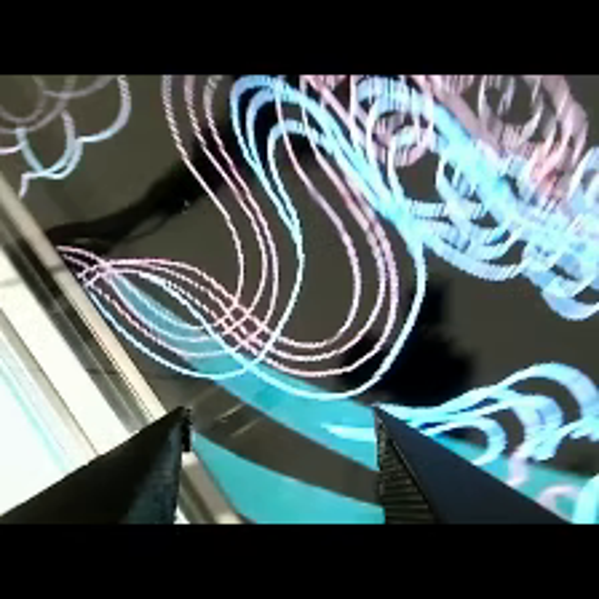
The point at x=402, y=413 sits 39.2 centimeters from the camera.
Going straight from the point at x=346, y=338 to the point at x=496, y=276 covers 9.8 centimeters.
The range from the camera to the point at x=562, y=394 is 36.7 centimeters.
